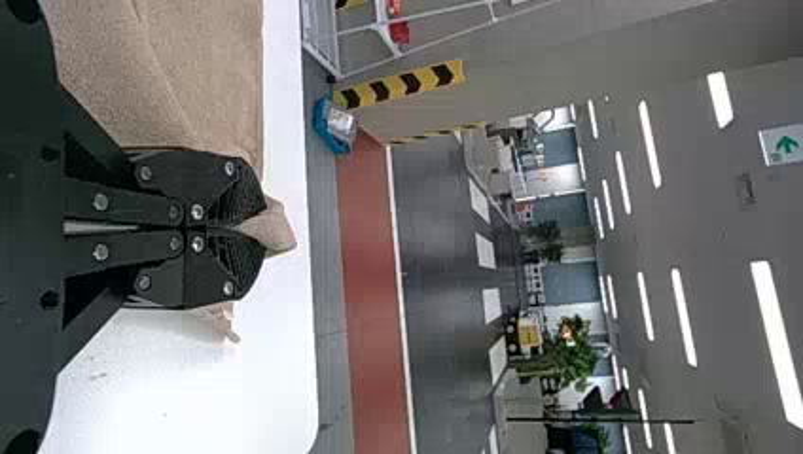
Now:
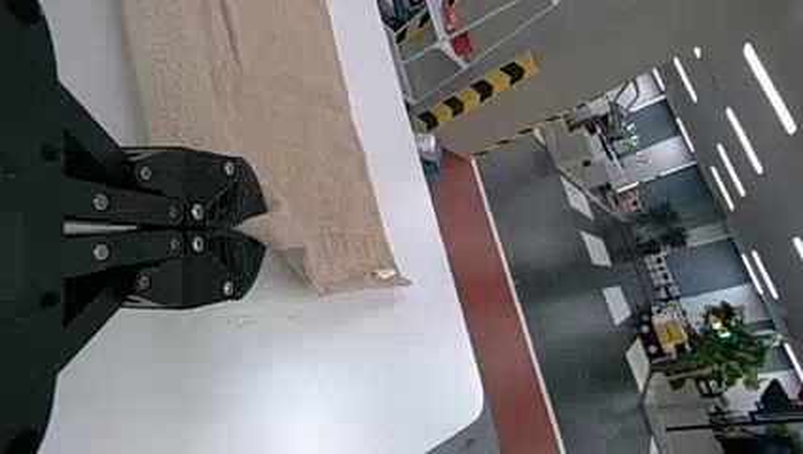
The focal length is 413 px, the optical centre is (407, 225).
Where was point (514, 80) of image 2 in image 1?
[441, 82]
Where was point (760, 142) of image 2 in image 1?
[634, 188]
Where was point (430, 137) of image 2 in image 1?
[348, 116]
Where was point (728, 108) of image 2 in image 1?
[617, 152]
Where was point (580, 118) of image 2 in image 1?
[498, 127]
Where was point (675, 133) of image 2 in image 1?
[574, 160]
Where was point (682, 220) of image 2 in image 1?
[562, 238]
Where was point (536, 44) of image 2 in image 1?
[470, 55]
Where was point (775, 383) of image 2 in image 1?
[597, 388]
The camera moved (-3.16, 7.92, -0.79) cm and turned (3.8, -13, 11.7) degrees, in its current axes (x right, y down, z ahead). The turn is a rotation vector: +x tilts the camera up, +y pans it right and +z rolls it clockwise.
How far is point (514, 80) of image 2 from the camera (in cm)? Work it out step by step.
In image 1: (441, 82)
Lens distortion: small
With the camera's turn undone = (441, 82) rotated by (-3.8, 13, -11.7) degrees = (508, 94)
Shift in y = 94 − 80 = 14 px
Pixels from centre = 94 − 225 = -131 px
Depth = (focal length × move down − pixels from centre × move ahead) / shift = (413 × 7.92 − (-131) × (-0.79)) / 14 = (3270.96 − 103.49) / 14 = 3167.47 / 14 = 226.2 cm
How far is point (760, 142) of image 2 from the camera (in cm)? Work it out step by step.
In image 1: (634, 188)
Lens distortion: small
With the camera's turn undone = (634, 188) rotated by (-3.8, 13, -11.7) degrees = (760, 148)
Shift in y = 148 − 142 = 6 px, too small to triangulate
Depth ≈ 620.4 cm
